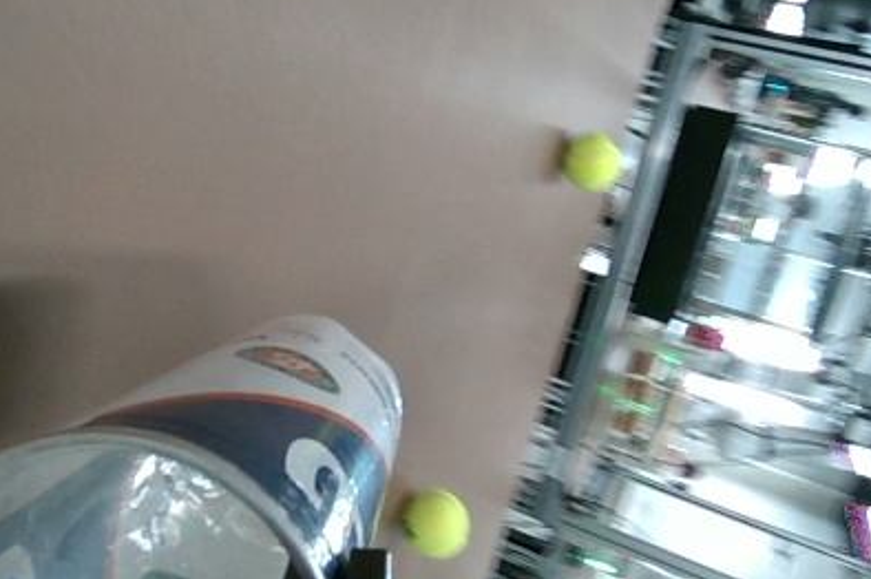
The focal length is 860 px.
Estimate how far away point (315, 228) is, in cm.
51.3
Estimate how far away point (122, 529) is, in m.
0.21
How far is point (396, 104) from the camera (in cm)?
56.3
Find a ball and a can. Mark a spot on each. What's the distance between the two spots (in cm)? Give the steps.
Ball: at (436, 518), depth ≈ 86.1 cm
Can: at (200, 509), depth ≈ 22.0 cm
Offset in the image plane ≈ 18.5 cm
Depth offset = 86.1 − 22.0 = 64.1 cm
Straight-line distance = √(offset in the image plane² + depth offset²) = √(18.5² + 64.1²) = 66.7 cm
